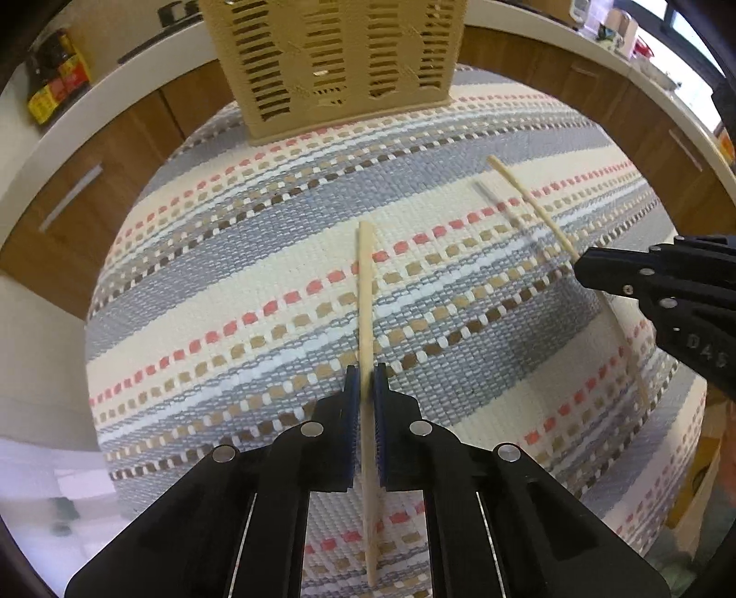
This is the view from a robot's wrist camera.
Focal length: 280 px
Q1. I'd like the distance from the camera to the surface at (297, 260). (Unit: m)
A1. The depth is 0.15 meters.

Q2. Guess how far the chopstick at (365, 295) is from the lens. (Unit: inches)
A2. Approximately 6 inches.

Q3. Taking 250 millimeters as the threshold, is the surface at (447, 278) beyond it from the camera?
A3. no

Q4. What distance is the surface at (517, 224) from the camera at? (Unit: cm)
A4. Somewhere near 16 centimeters.

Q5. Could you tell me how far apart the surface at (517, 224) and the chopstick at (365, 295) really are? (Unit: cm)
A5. 11 centimeters

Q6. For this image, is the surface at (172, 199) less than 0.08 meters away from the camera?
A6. no

